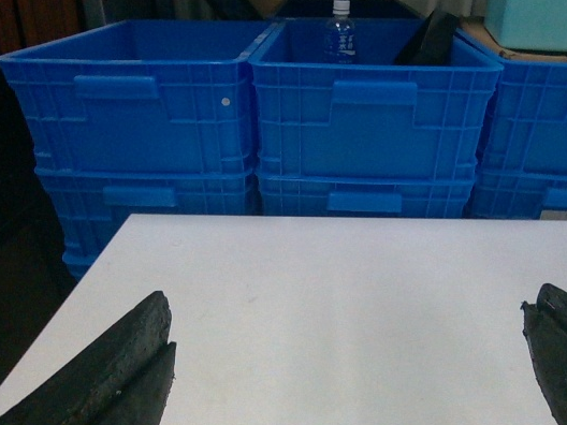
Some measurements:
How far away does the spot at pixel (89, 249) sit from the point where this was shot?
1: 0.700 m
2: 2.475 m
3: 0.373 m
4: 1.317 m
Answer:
1
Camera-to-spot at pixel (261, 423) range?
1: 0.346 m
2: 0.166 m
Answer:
1
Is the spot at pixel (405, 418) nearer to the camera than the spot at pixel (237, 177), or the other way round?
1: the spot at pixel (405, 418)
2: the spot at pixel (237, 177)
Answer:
1
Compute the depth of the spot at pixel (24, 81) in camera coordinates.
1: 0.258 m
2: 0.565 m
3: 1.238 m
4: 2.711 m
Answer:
2
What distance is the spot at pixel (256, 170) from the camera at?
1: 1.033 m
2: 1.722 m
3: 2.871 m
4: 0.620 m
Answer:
4
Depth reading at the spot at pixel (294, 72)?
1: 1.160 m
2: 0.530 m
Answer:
2
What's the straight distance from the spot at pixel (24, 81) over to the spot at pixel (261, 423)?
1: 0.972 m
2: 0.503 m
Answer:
2
